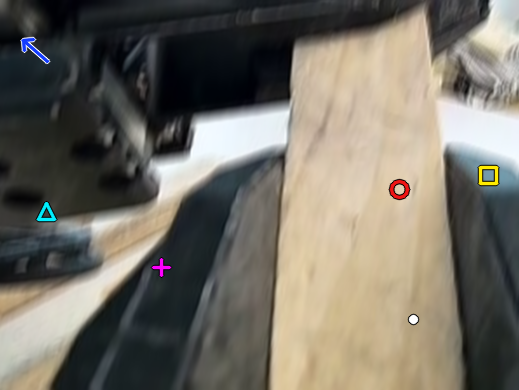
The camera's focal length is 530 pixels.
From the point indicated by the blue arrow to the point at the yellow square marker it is 8.2 centimeters.
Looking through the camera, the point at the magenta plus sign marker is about 6.8 centimeters away.
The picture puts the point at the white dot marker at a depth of 7.7 centimeters.
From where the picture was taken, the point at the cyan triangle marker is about 12.6 centimeters away.
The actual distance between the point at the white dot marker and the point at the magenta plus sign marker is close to 3.7 centimeters.
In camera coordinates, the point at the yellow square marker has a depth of 7.7 centimeters.
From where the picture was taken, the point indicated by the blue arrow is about 9.8 centimeters away.
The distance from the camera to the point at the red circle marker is 8.9 centimeters.
